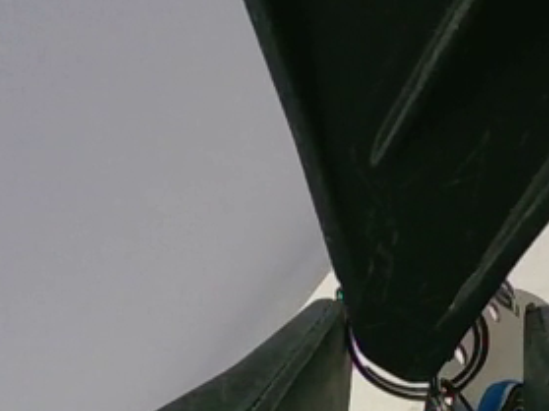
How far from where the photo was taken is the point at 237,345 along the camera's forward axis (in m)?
0.809

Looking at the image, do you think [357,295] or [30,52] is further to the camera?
[30,52]

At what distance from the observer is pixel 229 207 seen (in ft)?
2.578

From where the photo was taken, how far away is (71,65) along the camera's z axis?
0.705 metres

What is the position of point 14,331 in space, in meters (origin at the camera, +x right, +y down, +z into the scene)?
(-0.195, 0.098, 0.715)

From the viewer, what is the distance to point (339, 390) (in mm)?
131

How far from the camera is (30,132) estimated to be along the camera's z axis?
2.292ft

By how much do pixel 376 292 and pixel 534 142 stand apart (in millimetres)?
34

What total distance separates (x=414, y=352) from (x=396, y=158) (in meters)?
0.032

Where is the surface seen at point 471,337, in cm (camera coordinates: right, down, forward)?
(3.3, 2.3, 14.2)

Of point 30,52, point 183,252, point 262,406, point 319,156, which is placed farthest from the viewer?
point 183,252

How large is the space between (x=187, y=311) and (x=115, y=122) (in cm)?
17.6

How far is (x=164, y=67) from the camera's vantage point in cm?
73.9

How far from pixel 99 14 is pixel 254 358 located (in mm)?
628

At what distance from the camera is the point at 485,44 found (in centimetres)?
10.3

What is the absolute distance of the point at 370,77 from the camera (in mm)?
112

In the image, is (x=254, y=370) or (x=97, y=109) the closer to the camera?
(x=254, y=370)

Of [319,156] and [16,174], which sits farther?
[16,174]

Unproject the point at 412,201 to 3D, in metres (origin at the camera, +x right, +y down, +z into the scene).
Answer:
(0.019, -0.001, 0.117)

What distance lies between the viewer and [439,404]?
138mm

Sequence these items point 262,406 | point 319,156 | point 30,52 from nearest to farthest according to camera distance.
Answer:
1. point 262,406
2. point 319,156
3. point 30,52

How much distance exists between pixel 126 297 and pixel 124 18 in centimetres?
22.8
